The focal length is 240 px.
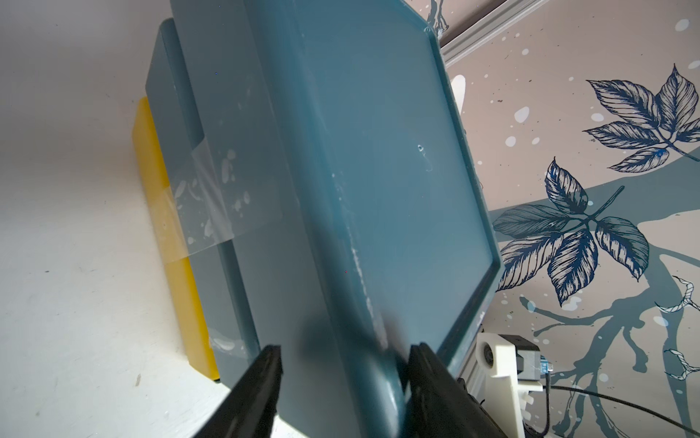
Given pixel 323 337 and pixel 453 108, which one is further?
pixel 453 108

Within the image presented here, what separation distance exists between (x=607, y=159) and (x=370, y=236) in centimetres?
70.9

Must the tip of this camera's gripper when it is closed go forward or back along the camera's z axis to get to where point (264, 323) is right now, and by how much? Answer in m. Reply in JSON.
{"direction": "forward", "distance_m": 0.021}

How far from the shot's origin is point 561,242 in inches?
23.62

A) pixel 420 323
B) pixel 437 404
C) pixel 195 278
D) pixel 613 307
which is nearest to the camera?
pixel 437 404

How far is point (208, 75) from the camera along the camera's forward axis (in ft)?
0.377

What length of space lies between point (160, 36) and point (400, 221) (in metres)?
0.166

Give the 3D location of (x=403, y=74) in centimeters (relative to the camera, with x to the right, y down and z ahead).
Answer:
(3.8, -8.8, 16.5)

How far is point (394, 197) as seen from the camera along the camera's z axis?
0.124 metres

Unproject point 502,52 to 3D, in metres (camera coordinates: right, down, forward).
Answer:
(0.399, -0.386, 0.623)

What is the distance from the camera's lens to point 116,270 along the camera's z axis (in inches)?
8.12

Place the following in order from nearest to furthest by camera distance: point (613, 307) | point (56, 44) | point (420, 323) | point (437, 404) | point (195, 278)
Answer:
point (437, 404) < point (420, 323) < point (195, 278) < point (56, 44) < point (613, 307)

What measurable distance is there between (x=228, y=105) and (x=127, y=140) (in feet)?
0.654

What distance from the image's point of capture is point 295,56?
0.295 feet

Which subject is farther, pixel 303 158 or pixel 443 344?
pixel 443 344

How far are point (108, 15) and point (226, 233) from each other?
28.3 cm

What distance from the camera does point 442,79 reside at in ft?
0.742

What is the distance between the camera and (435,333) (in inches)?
4.93

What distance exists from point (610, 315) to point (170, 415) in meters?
0.835

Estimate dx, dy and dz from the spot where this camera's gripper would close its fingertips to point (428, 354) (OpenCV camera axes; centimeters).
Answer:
(2.8, -0.5, -1.0)

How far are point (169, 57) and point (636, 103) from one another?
779 millimetres

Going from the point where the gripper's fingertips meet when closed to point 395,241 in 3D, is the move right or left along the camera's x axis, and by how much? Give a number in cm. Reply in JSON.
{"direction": "right", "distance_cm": 2.3}

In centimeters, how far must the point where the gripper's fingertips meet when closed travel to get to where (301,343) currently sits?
1.9

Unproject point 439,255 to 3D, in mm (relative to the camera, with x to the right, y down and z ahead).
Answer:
(56, 23, 148)

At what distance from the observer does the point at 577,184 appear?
0.565 m

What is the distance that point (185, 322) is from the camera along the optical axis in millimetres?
210

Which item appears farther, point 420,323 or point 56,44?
point 56,44
